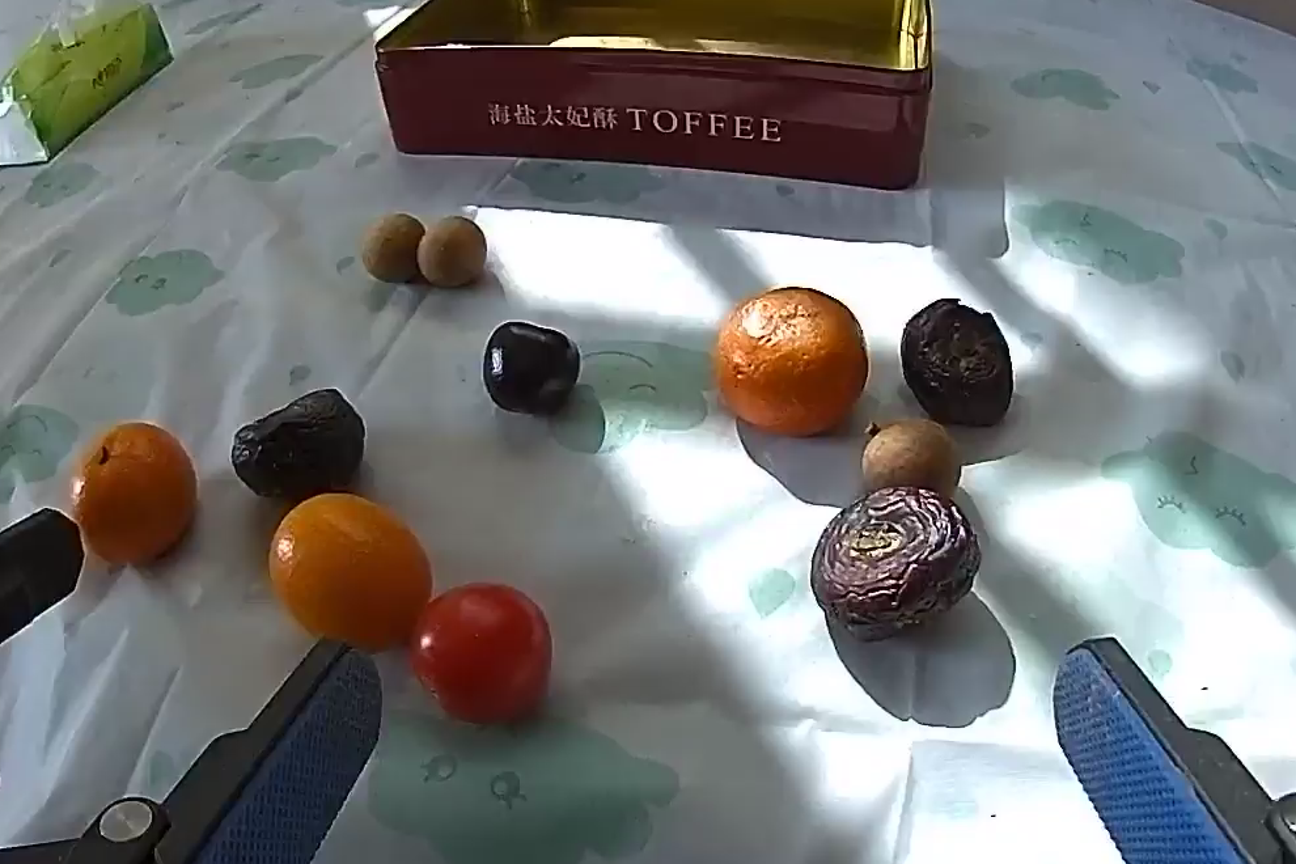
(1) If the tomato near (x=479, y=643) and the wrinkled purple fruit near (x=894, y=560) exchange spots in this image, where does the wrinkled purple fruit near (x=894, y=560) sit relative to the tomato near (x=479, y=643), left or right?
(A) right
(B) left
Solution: B
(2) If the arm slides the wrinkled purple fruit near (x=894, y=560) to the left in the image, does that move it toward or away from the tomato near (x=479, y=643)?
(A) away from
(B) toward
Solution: B
